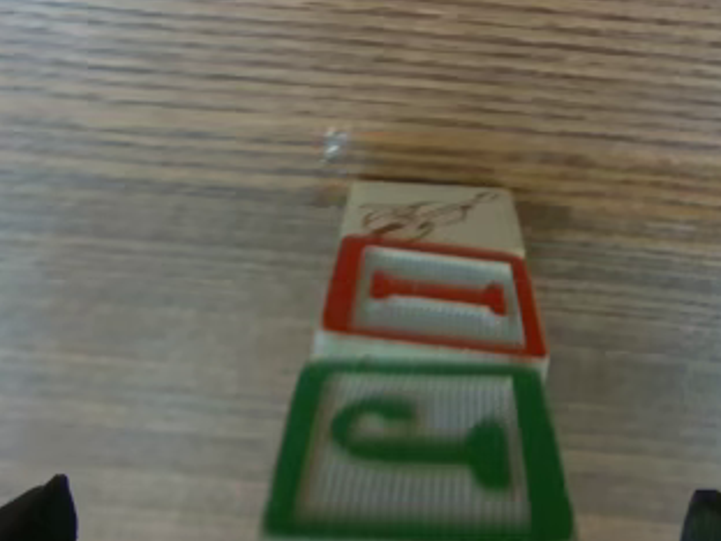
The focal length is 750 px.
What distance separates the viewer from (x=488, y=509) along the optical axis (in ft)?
0.24

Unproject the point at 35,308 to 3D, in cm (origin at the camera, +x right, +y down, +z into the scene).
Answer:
(-7.2, 0.8, 16.8)

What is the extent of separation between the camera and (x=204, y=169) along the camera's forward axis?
15.0 cm

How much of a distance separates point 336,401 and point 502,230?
0.170 ft

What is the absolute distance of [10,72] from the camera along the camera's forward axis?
144 millimetres

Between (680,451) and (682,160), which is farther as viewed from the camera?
(680,451)

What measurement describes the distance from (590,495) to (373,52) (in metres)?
0.12

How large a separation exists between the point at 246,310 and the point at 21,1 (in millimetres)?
74

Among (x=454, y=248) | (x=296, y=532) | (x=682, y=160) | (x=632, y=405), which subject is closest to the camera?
(x=296, y=532)

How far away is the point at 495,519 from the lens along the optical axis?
0.07 m

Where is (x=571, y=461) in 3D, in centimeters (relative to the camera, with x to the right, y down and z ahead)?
(5.0, 4.5, 17.6)

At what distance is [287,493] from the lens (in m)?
0.07

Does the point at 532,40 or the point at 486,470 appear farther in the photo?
the point at 532,40

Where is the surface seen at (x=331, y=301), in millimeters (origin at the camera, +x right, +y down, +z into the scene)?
(-4, 4, 101)

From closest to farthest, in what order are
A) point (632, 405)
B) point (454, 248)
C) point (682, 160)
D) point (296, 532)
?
point (296, 532) < point (454, 248) < point (682, 160) < point (632, 405)

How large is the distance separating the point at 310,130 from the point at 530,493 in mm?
90

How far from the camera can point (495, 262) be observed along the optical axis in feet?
0.38

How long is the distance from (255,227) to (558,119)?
6.4 centimetres

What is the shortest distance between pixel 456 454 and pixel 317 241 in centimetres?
8.3

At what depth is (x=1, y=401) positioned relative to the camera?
0.596 ft

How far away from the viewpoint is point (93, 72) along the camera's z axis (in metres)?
0.14

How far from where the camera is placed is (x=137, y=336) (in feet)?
0.56

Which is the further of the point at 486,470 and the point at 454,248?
the point at 454,248
